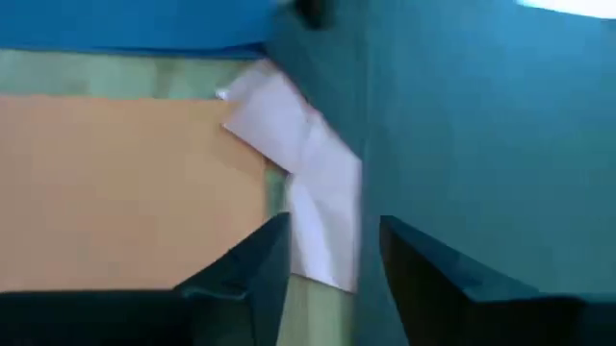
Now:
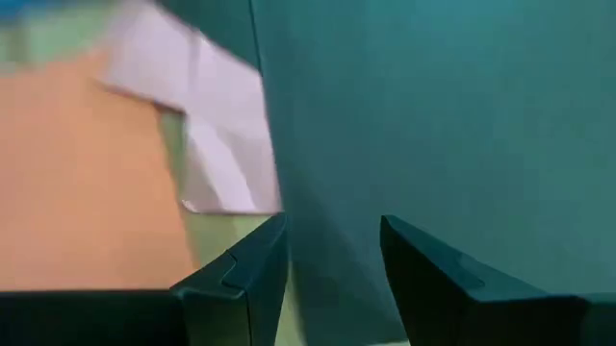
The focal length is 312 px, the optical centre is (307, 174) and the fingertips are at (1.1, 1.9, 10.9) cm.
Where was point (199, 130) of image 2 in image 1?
[298, 190]
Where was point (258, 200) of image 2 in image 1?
[336, 273]
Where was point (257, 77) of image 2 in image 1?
[356, 163]
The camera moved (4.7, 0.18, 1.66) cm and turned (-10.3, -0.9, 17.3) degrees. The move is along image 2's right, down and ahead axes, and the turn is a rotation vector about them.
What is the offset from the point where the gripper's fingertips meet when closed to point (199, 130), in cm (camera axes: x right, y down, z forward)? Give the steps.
Match in image 1: (298, 190)
Lens distortion: small
With the camera's turn undone = (298, 190) rotated by (10.3, 0.9, -17.3) degrees = (300, 136)
Parallax in x = 300 - 199 = 101 px
Pixels from centre = 300 - 307 = -7 px
Depth = (focal length · move right - pixels from centre · move ahead) / parallax = (312 · 4.7 - (-7) · 1.66) / 101 = (1466.4 - (-11.62)) / 101 = 1478.02 / 101 = 14.6 cm
Right of the camera = (x - centre x) · depth / focal length = (199 - 307) · 14.6 / 312 = -5.1 cm
Down from the camera = (y - centre y) · depth / focal length = (130 - 174) · 14.6 / 312 = -2.1 cm
From the fingertips = (right, down, depth) - fingertips = (-5.1, -2.1, 14.6) - (1.1, 1.9, 10.9) = (-6.2, -4.0, 3.7) cm
Between the fingers? no
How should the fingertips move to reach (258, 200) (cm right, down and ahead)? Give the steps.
Match in image 1: (336, 273)
Lens distortion: small
With the camera's turn undone = (336, 273) rotated by (10.3, 0.9, -17.3) degrees = (359, 202)
Parallax in x = 359 - 258 = 101 px
Pixels from centre = 359 - 307 = 52 px
Depth = (focal length · move right - pixels from centre · move ahead) / parallax = (312 · 4.7 - 52 · 1.66) / 101 = (1466.4 - 86.32) / 101 = 1380.08 / 101 = 13.7 cm
Right of the camera = (x - centre x) · depth / focal length = (258 - 307) · 13.7 / 312 = -2.2 cm
Down from the camera = (y - centre y) · depth / focal length = (200 - 174) · 13.7 / 312 = 1.1 cm
From the fingertips = (right, down, depth) - fingertips = (-2.2, 1.1, 13.7) - (1.1, 1.9, 10.9) = (-3.3, -0.8, 2.8) cm
Between the fingers? no
